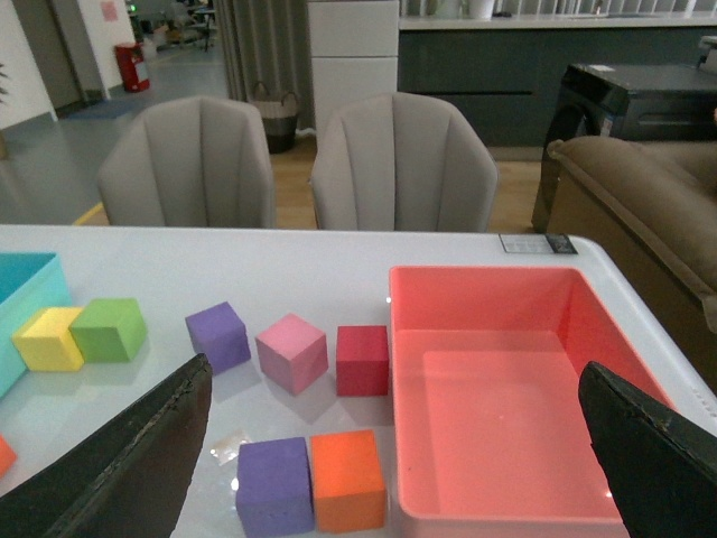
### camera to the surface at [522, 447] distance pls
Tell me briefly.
Roughly 46.8 centimetres from the viewpoint.

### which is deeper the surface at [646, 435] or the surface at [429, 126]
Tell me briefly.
Farther: the surface at [429, 126]

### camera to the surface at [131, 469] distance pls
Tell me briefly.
Estimated at 7.0 centimetres.

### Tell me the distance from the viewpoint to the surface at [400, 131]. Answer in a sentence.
I'd say 110.4 centimetres.

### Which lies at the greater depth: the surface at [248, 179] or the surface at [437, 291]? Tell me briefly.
The surface at [248, 179], by depth.

